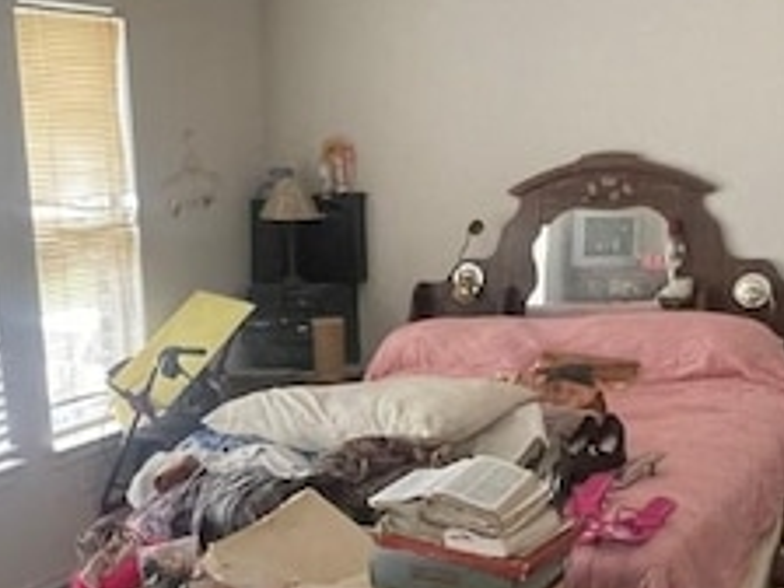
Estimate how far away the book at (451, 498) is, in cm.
221.7
